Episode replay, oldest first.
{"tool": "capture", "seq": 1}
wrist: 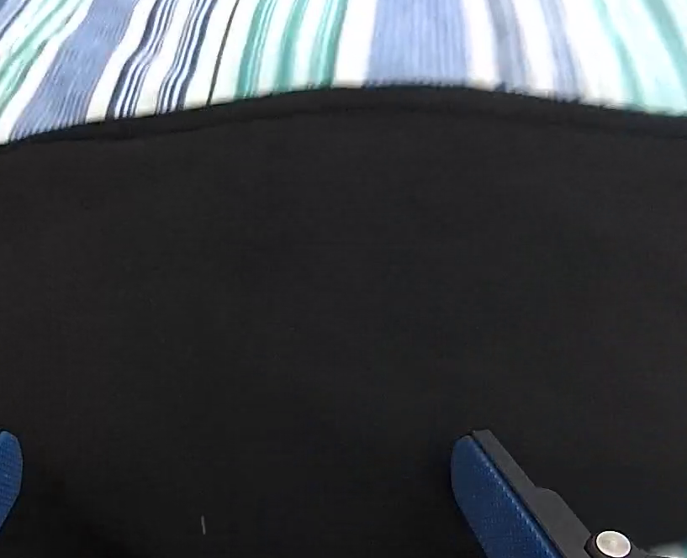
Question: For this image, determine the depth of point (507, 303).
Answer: About 149 millimeters

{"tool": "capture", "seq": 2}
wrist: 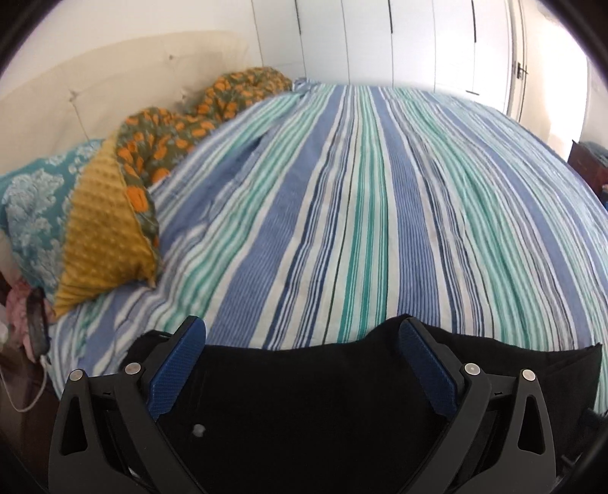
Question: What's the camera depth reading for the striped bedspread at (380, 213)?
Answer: About 320 millimeters

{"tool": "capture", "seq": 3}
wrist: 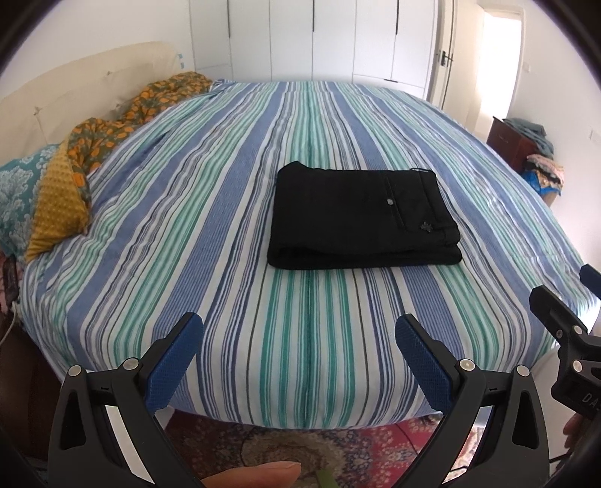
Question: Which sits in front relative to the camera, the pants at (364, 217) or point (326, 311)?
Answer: Point (326, 311)

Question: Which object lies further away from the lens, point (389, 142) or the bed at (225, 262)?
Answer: Point (389, 142)

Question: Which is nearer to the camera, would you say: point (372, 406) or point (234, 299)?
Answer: Point (372, 406)

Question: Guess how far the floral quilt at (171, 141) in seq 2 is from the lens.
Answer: About 442 millimeters

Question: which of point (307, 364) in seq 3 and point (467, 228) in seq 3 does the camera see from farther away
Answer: Point (467, 228) in seq 3

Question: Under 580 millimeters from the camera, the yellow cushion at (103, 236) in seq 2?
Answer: Yep

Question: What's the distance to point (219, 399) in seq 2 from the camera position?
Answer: About 166 millimeters

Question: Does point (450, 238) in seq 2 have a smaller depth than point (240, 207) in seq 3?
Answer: Yep

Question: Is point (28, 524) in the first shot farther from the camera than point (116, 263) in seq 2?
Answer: Nope

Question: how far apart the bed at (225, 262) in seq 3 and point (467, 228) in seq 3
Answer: About 411 millimeters

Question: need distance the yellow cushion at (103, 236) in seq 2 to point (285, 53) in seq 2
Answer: About 2142 millimeters

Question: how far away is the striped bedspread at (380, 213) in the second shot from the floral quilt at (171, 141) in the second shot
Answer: About 483 millimeters

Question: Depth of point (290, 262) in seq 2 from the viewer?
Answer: About 290 millimeters

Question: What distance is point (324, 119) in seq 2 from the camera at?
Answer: About 589 millimeters

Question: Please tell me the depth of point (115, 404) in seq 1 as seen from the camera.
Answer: About 132 millimeters

